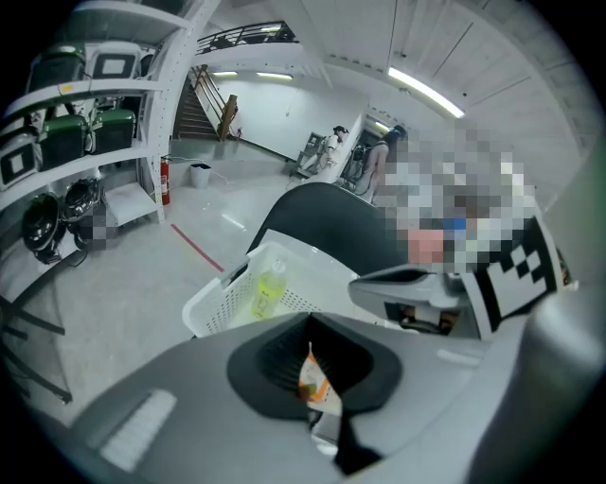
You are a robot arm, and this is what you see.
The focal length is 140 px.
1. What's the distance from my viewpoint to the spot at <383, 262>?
1.2 ft.
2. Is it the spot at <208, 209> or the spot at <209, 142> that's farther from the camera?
The spot at <209, 142>.
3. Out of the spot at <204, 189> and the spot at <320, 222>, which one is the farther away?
The spot at <204, 189>.
